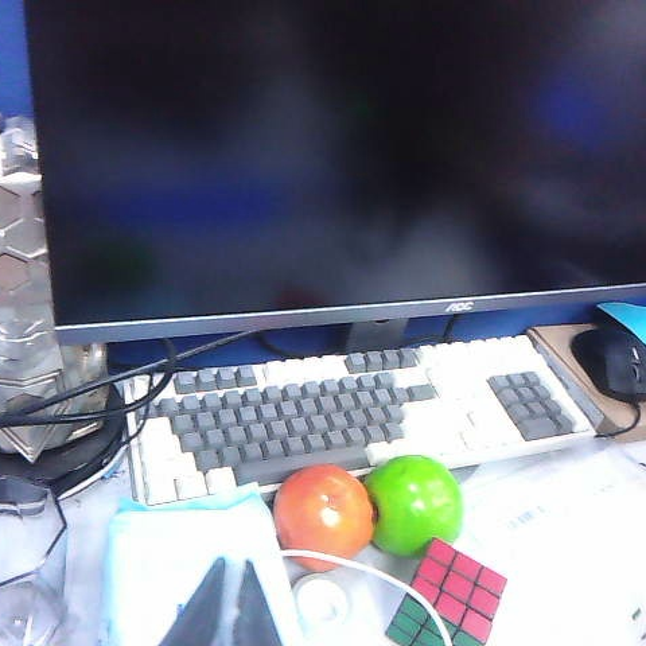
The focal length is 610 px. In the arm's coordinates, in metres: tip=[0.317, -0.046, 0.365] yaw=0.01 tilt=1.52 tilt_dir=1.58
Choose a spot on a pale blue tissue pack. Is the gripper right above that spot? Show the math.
Pale blue tissue pack: at (167, 559)
Going straight down, the gripper lands: below the image
Offset right in the image ≈ -0.054 m
Offset up in the image ≈ 0.208 m
Image right, in the arm's axes = (cos(yaw), sin(yaw)) = (cos(0.01), sin(0.01)) = (1.000, 0.010)
Image up, in the arm's axes = (-sin(yaw), cos(yaw)) = (-0.010, 1.000)
Move = offset right · image right + offset up · image up = -0.054 · (1.000, 0.010) + 0.208 · (-0.010, 1.000) = (-0.056, 0.207) m
Target = tip + move = (0.317, -0.046) + (-0.056, 0.207) = (0.261, 0.161) m
Distance to move = √((-0.056)² + 0.207²) = 0.214 m
Lined up (within 0.02 m)? 0.214 ≥ 0.02, so no
